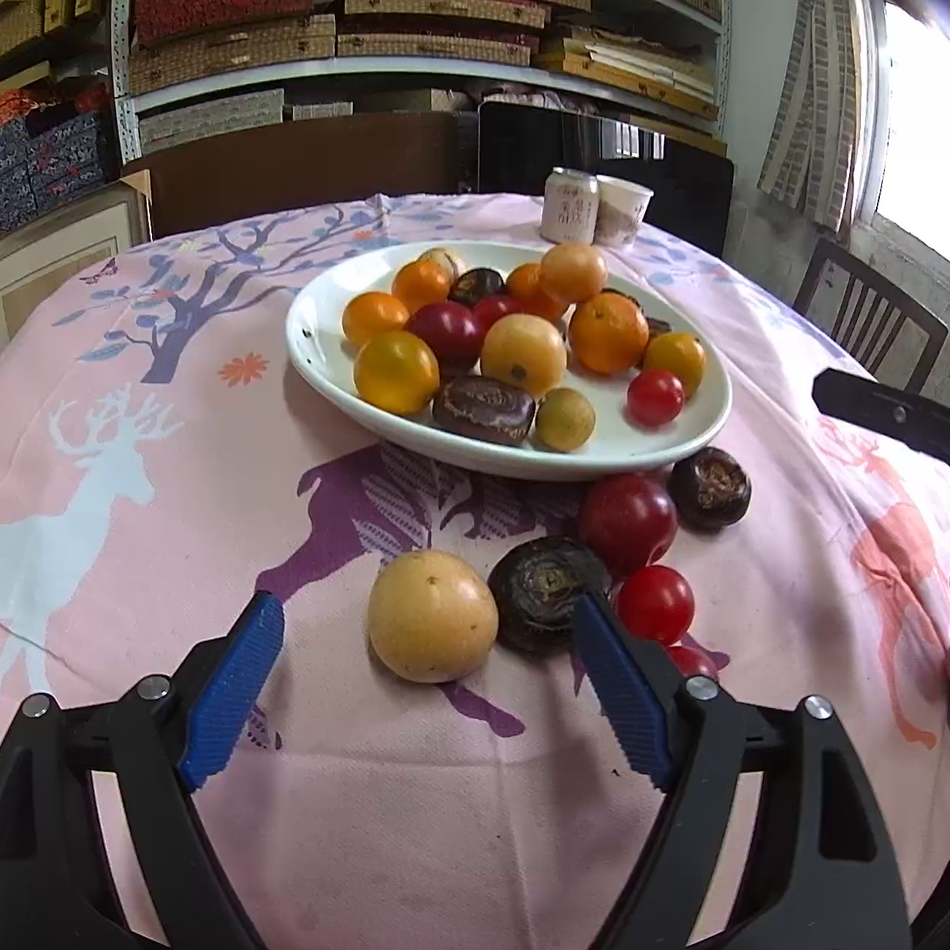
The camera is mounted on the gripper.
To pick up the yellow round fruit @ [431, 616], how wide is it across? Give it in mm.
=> 38 mm.
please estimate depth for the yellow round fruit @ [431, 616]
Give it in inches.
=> 4.6 in.
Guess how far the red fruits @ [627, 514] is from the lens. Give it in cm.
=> 14.6 cm.
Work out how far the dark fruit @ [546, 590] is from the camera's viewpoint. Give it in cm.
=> 13.7 cm.
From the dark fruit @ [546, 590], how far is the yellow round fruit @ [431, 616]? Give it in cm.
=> 4.3 cm.
